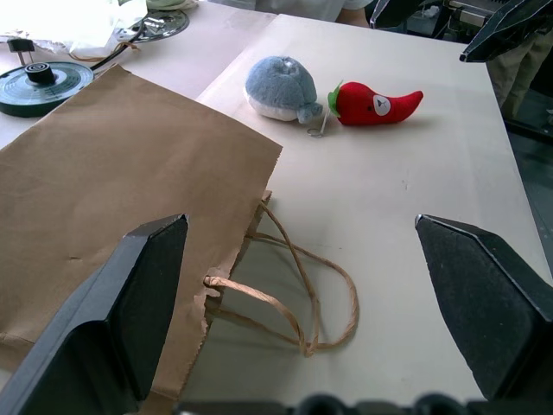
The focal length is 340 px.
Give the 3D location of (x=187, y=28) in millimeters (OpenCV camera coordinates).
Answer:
(-158, -326, 601)

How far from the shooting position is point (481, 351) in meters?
0.073

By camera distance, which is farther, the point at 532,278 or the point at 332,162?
the point at 332,162

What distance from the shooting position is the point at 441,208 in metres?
0.314

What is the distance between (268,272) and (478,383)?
19.1 centimetres

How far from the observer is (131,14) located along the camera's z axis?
1.704ft

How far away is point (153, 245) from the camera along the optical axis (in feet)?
0.253

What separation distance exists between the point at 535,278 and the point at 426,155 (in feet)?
1.088

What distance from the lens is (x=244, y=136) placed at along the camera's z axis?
0.261 m

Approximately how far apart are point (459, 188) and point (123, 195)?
30.1 cm

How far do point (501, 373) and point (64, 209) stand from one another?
8.15 inches

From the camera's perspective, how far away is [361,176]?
0.338 m

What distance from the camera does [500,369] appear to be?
67 millimetres

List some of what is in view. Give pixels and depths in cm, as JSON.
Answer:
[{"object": "red chili pepper", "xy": [376, 104], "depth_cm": 37.8}, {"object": "fuzzy grey-blue ball", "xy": [278, 86], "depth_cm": 36.3}]

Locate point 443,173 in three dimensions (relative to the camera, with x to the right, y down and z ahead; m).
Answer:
(0.172, -0.039, 0.350)

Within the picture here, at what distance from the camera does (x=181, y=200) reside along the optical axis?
0.215m

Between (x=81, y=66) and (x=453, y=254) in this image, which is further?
(x=81, y=66)

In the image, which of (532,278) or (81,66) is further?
(81,66)
